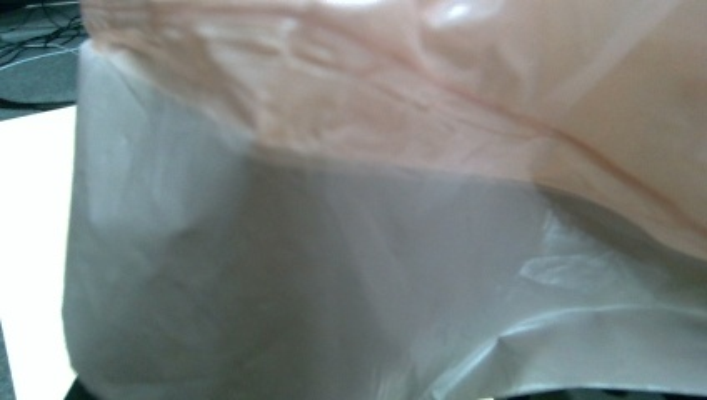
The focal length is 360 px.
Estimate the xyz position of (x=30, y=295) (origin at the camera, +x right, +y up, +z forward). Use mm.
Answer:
(-229, -68, 255)

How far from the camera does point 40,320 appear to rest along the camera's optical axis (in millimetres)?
244

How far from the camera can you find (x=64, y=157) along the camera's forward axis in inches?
13.74

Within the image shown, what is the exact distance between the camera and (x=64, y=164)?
0.344 meters

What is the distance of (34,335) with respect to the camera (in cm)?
23.7

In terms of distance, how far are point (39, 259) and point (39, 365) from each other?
0.089 meters

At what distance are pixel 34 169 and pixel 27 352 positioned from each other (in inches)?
7.37

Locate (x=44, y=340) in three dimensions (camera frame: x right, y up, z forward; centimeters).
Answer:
(-20.3, -9.2, 23.6)

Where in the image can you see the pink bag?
[401,92]

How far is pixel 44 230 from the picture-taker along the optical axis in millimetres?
293

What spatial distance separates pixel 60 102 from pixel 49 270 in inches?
59.50

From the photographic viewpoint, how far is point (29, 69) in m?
1.511

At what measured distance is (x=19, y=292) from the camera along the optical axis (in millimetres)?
256

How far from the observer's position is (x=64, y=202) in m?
0.314
